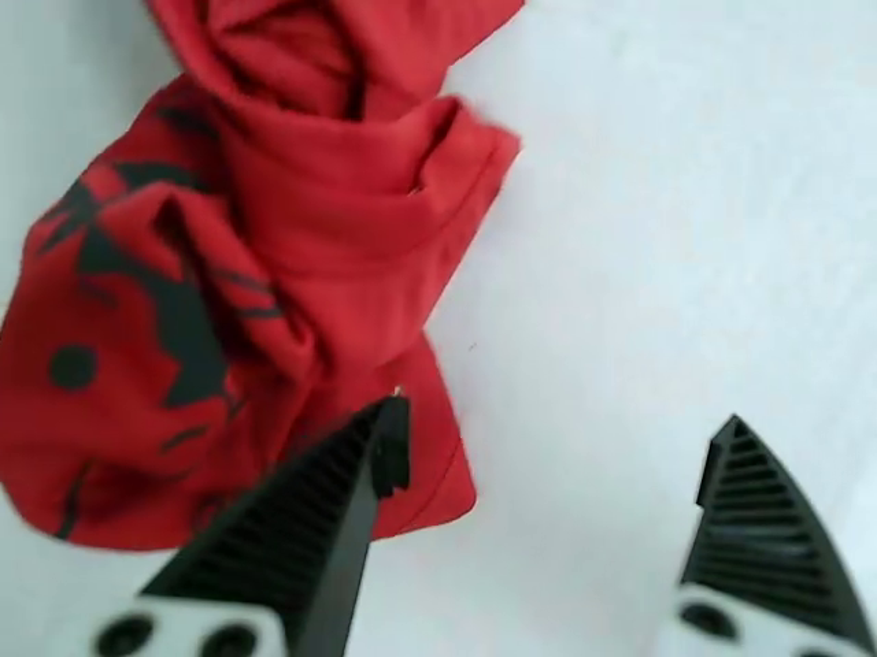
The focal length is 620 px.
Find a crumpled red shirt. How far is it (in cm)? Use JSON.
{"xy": [274, 248], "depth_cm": 13.8}
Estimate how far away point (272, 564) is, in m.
0.087
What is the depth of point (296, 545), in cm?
9.1
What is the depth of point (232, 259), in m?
0.130
